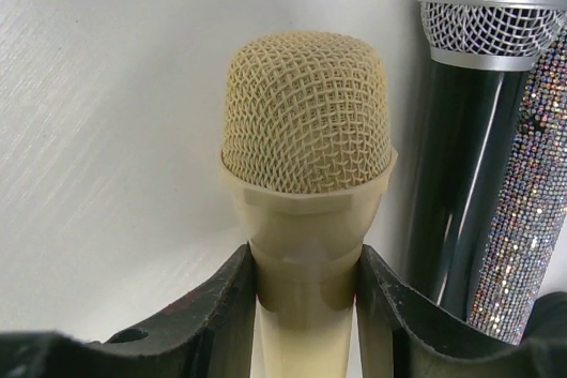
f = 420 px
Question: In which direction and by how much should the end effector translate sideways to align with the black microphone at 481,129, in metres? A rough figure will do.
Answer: I'd say 0.06 m right.

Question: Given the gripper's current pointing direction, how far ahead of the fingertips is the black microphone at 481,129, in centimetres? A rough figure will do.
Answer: Looks like 3 cm.

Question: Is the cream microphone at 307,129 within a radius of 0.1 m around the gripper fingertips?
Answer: yes

